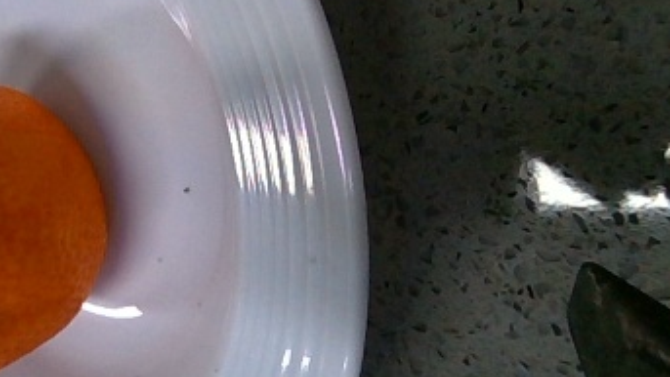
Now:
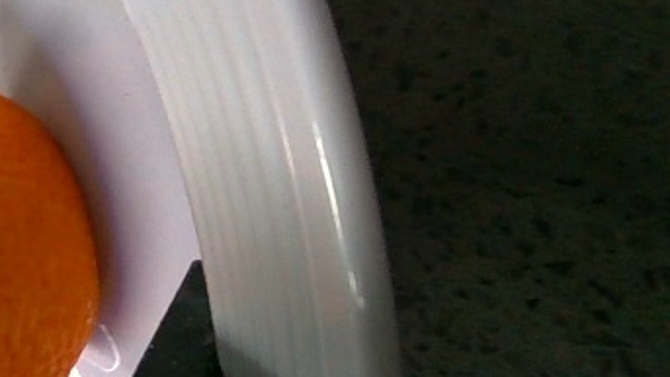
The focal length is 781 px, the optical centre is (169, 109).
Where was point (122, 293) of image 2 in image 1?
[127, 231]
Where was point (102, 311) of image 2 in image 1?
[108, 249]
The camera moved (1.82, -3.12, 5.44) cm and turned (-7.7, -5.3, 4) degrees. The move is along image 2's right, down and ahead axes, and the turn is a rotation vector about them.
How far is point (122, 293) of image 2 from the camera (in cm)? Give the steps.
Same point in image 1: (127, 231)
Lens distortion: small
Corrected for the turn = (127, 231) rotated by (7.7, 5.3, -4) degrees = (204, 125)
Disparity in y = 125 - 293 = -168 px
Pixels from centre = 125 - 109 = 16 px
Depth = (focal length * move down - pixels from centre * move ahead) / disparity = (781 * (-3.12) - 16 * 5.44) / (-168) = (-2436.72 - 87.04) / (-168) = -2523.76 / (-168) = 15.0 cm
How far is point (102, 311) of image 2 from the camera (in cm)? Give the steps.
Same point in image 1: (108, 249)
Lens distortion: small
Corrected for the turn = (108, 249) rotated by (7.7, 5.3, -4) degrees = (187, 144)
Disparity in y = 144 - 311 = -167 px
Pixels from centre = 144 - 109 = 35 px
Depth = (focal length * move down - pixels from centre * move ahead) / disparity = (781 * (-3.12) - 35 * 5.44) / (-167) = (-2436.72 - 190.4) / (-167) = -2627.12 / (-167) = 15.7 cm
